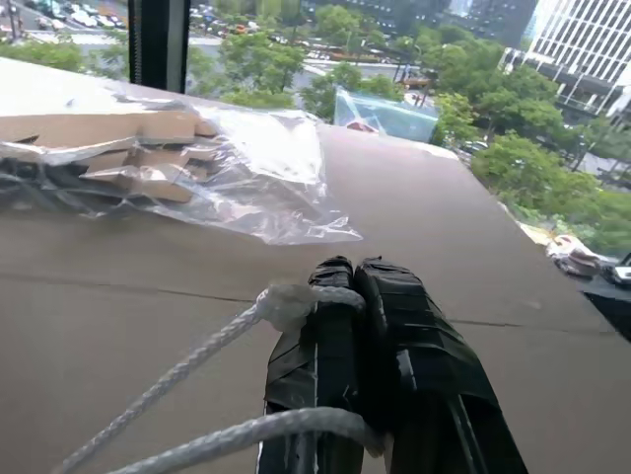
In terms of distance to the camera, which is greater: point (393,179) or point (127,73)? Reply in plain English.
Of point (393,179) and point (127,73), the more distant from the viewpoint is point (127,73).
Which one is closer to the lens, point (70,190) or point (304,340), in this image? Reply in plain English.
Depth-wise, of point (70,190) and point (304,340), the nearer is point (304,340).
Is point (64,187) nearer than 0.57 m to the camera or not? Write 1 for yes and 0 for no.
1
